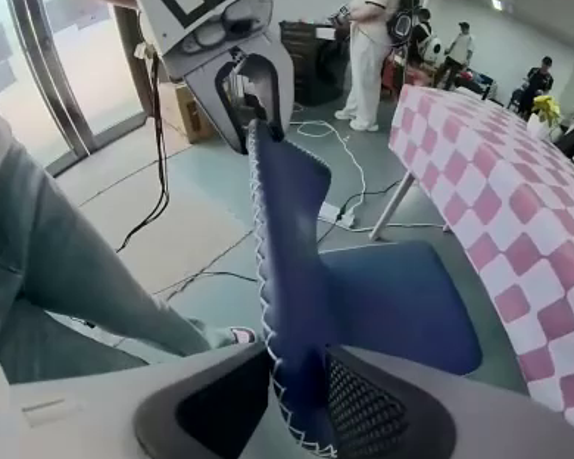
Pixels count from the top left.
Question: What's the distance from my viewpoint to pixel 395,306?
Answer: 479 mm

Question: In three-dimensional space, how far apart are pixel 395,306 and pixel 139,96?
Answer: 2698 mm

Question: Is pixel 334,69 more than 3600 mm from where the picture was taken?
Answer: no

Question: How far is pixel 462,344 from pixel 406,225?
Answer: 889 mm

